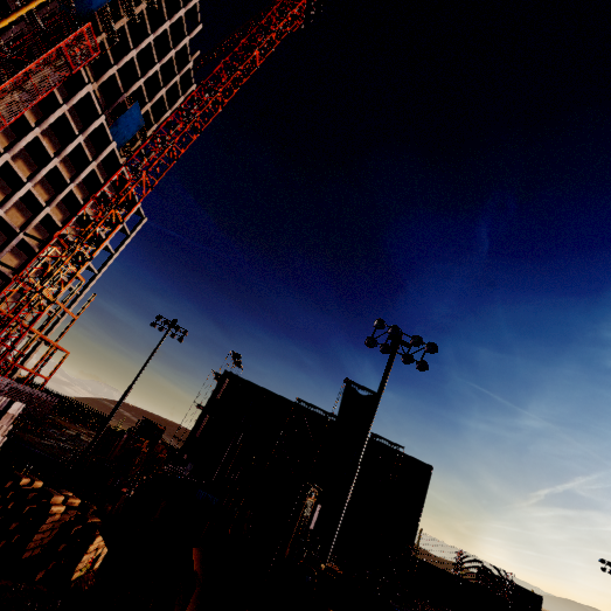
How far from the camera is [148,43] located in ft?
176

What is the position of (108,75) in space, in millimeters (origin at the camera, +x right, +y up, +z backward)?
(-24866, 29301, -48758)

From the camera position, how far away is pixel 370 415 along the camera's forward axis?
574 inches

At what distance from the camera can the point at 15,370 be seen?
51918 millimetres

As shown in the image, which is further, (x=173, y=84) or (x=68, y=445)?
(x=173, y=84)

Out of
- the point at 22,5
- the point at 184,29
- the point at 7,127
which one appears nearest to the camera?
the point at 22,5

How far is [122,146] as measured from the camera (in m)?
54.3

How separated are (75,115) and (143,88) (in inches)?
510

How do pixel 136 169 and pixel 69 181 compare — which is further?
pixel 69 181

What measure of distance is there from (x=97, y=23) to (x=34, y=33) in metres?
14.1

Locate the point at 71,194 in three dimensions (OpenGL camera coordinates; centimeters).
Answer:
(-2879, 1381, -4811)

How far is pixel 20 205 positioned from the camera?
45903mm

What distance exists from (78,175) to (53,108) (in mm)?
8191

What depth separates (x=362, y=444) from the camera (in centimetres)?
1409

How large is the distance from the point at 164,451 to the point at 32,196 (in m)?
31.5

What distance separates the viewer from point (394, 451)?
38.9m

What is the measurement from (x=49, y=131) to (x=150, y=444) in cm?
3770

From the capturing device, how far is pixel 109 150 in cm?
4904

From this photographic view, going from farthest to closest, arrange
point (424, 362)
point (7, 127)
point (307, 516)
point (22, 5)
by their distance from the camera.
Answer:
point (7, 127), point (22, 5), point (424, 362), point (307, 516)

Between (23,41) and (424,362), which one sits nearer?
(424,362)

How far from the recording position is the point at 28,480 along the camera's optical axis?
11.8 m

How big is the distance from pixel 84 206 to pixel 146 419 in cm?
2109

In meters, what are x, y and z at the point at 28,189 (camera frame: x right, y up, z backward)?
(-29.52, 12.44, -41.85)
